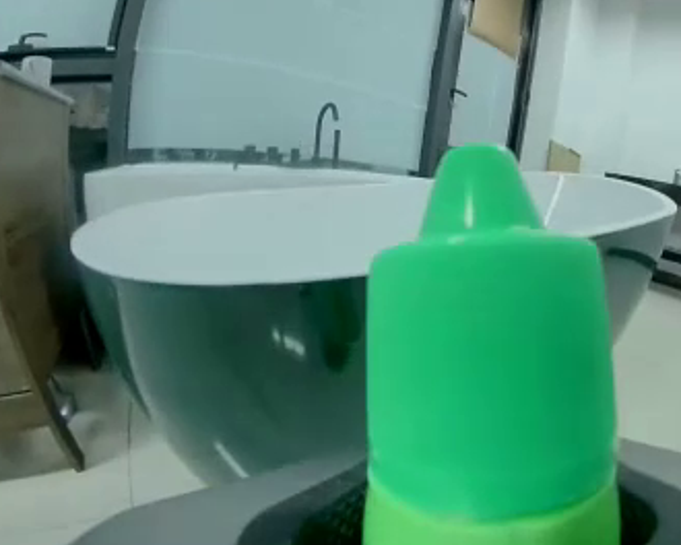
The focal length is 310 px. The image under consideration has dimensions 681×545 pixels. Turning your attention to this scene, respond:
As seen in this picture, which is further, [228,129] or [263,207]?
[228,129]

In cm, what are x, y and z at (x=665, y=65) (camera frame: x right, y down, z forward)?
(244.2, -182.9, 133.0)

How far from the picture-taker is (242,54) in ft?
4.251

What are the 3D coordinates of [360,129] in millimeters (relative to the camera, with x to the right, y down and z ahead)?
(70, -762, 1625)

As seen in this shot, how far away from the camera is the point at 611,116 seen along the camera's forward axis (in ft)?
5.902

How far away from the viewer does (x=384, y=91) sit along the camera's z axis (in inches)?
63.11

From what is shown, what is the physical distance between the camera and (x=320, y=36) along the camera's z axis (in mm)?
1382

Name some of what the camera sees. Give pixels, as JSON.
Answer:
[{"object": "cleaner bottle", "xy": [483, 430]}]

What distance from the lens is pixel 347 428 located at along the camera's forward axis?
284 millimetres

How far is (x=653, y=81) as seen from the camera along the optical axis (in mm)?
1461

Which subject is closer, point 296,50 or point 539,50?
point 296,50

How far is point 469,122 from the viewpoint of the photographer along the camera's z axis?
186.7 cm

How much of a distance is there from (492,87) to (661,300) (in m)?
1.978

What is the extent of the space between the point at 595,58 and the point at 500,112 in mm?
1159

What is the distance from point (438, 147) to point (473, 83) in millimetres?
554

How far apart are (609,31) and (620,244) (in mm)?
3055

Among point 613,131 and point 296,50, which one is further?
point 613,131

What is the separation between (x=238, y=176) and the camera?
0.715 meters
